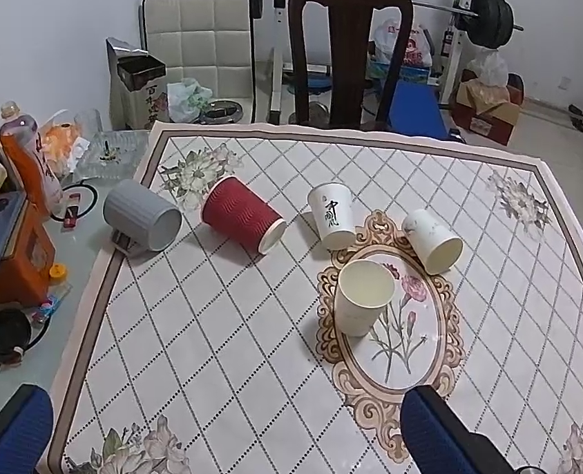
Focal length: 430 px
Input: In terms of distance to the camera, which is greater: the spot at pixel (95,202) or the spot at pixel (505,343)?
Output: spot at pixel (95,202)
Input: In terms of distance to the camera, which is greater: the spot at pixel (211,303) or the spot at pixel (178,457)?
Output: spot at pixel (211,303)
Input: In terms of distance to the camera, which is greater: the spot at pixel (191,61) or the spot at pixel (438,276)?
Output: spot at pixel (191,61)
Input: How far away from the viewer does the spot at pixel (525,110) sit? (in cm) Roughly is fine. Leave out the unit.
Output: 261
